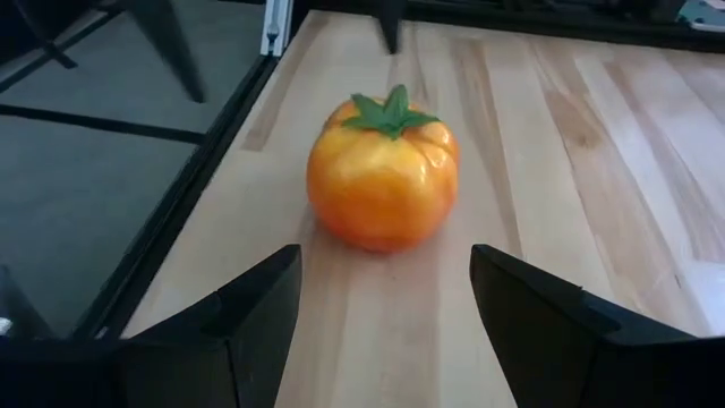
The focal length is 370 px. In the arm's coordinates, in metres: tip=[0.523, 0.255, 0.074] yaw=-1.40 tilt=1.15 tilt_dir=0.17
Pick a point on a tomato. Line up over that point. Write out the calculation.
Tomato: pixel (383, 154)
Going straight down, the gripper lands at: (382, 362)
Offset right in the picture ≈ -0.001 m
Offset up in the picture ≈ 0.064 m
Picture right, in the arm's axes = (cos(yaw), sin(yaw)) = (cos(-1.40), sin(-1.40)) = (0.170, -0.985)
Picture up, in the arm's axes = (-sin(yaw), cos(yaw)) = (0.985, 0.170)
Move = offset right * picture right + offset up * picture up = -0.001 * (0.170, -0.985) + 0.064 * (0.985, 0.170) = (0.063, 0.012) m
Goal = tip + move = (0.523, 0.255) + (0.063, 0.012) = (0.586, 0.267) m
Distance to move = sqrt(0.063^2 + 0.012^2) = 0.064 m
Lined up to begin with (within 0.02 m)? 0.064 >= 0.02, so no
